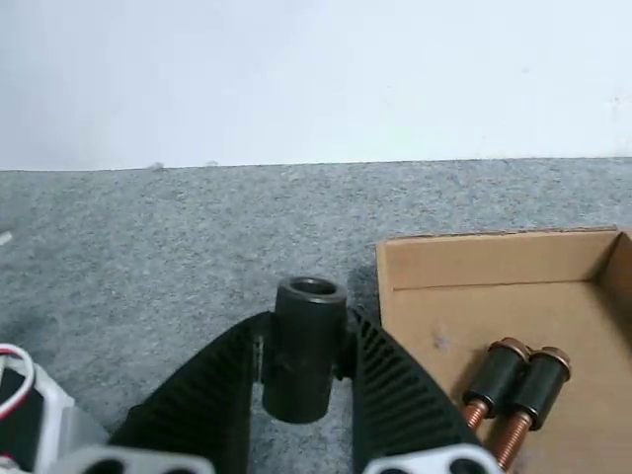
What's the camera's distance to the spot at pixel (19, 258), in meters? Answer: 0.363 meters.
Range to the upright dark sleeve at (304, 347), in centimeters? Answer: 11.6 centimeters.
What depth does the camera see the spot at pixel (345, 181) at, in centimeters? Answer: 42.7 centimeters.
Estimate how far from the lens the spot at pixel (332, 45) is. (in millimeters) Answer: 393 millimeters.
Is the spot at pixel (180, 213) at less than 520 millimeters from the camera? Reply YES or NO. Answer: YES.
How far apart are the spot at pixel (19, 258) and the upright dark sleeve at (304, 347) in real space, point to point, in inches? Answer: 13.7 inches.
